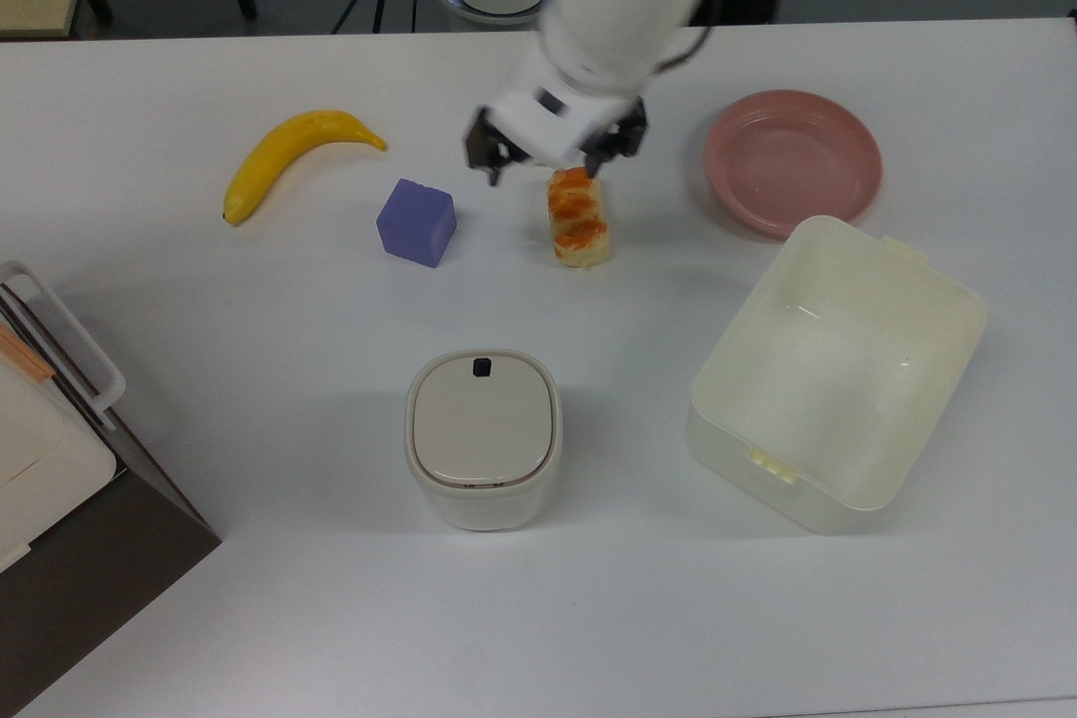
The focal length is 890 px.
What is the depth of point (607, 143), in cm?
78.6
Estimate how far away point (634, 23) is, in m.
0.534
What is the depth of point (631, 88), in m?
0.611
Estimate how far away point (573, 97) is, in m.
0.610
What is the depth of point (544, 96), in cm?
60.9
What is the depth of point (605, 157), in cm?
78.7
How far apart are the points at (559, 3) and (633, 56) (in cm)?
5.8
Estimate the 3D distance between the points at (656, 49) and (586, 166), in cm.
26.2
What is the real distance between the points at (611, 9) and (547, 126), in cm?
10.2
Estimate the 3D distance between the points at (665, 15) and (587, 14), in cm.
4.8
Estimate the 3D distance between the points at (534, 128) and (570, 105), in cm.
3.0
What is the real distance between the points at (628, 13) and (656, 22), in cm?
1.9
